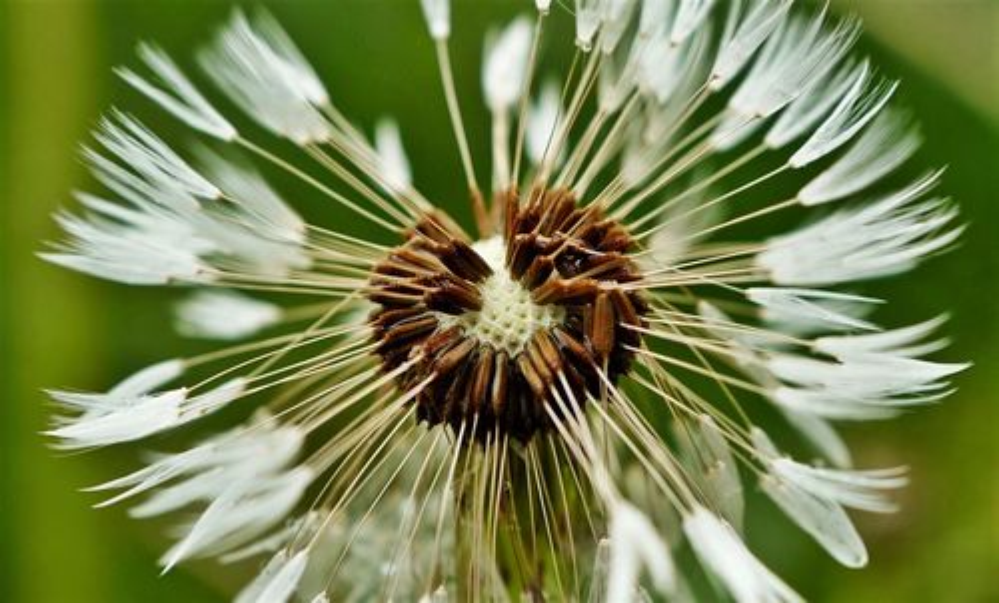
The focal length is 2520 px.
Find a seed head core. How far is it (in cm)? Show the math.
Pixel: (508, 314)
Endpoints: (380, 356), (638, 272)
Apparent size = sqrt((638 - 380)^2 + (356 - 272)^2) = 271 px
True size ≈ 1.1 cm
Distance from the camera = focal length * true size / apparent size = 2520 * 1.1 / 271 = 10.2 cm
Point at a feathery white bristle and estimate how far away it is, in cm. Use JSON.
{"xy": [208, 468], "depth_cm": 10.9}
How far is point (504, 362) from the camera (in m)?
0.104
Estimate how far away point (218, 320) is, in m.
0.127
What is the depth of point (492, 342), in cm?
10.4
